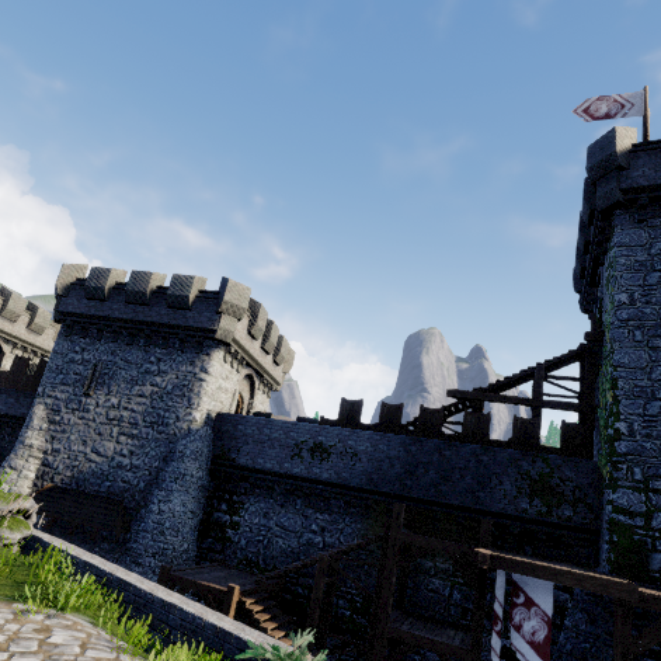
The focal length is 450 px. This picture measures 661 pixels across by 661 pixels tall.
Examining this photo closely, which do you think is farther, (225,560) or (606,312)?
(225,560)

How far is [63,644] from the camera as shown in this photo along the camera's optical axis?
518 cm

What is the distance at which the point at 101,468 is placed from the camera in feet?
71.3

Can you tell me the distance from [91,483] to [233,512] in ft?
23.6

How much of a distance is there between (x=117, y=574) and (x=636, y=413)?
1659 centimetres

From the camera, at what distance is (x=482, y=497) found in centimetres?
1788

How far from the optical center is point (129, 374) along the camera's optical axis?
2348cm

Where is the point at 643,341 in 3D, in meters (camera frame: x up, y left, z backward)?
(-0.49, -11.22, -16.35)

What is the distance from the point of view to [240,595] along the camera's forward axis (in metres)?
15.1

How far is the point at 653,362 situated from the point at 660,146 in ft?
28.7

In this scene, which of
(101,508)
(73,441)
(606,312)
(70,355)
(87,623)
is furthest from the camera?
(70,355)

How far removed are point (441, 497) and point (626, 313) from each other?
32.8 feet

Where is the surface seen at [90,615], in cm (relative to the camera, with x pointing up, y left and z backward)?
(-461, 388, -677)

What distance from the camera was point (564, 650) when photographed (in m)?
13.0

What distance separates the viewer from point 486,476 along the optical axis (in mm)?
18147

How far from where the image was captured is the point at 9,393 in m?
27.5

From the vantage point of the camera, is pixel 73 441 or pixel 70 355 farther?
pixel 70 355

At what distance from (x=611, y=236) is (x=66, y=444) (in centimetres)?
2711

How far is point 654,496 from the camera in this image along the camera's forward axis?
14320 millimetres

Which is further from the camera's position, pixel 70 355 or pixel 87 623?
pixel 70 355

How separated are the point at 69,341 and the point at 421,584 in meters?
22.0

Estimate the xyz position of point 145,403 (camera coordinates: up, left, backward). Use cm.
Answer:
(-384, 957, -2269)

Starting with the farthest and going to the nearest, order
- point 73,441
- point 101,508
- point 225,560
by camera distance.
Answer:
point 73,441 > point 101,508 > point 225,560
